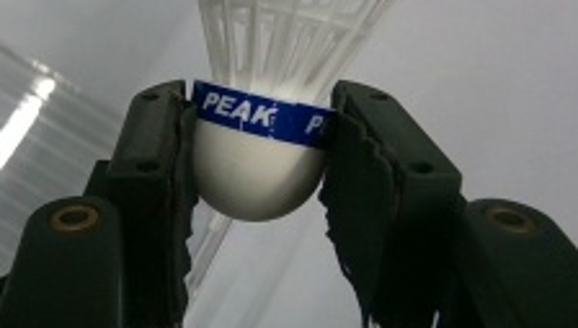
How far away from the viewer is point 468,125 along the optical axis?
0.998 ft

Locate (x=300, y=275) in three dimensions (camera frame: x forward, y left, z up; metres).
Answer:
(0.277, -0.004, -0.052)

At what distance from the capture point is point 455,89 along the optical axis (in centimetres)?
30.6

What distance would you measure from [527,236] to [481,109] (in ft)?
0.806

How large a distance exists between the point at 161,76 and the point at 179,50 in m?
0.017

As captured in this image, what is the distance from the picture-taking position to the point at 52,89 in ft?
0.874

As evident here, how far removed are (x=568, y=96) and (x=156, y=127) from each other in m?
0.286

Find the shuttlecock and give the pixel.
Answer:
[279, 60]

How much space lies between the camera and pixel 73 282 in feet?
0.193

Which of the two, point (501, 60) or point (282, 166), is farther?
point (501, 60)

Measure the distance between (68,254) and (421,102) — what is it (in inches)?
10.20

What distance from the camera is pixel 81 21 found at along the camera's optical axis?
0.898ft

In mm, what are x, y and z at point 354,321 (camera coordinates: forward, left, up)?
(279, -29, -73)

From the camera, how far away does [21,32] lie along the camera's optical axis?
10.52 inches

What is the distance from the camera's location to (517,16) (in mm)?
319

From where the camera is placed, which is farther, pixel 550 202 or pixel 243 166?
pixel 550 202

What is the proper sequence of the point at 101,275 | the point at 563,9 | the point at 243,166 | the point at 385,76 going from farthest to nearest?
the point at 563,9 → the point at 385,76 → the point at 243,166 → the point at 101,275

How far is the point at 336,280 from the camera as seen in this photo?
0.280 metres
